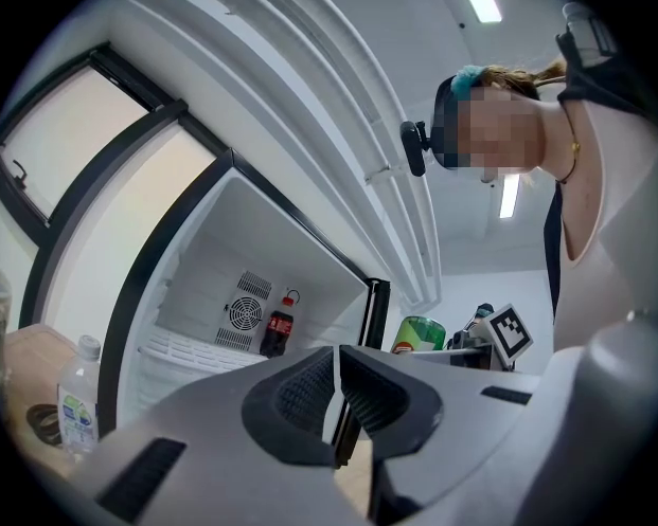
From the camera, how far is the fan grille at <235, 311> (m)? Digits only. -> 0.33
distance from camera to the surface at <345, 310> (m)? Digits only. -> 0.40
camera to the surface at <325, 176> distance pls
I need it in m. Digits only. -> 0.95
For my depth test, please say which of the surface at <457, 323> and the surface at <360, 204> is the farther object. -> surface at <457, 323>
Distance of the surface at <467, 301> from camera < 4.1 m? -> Yes
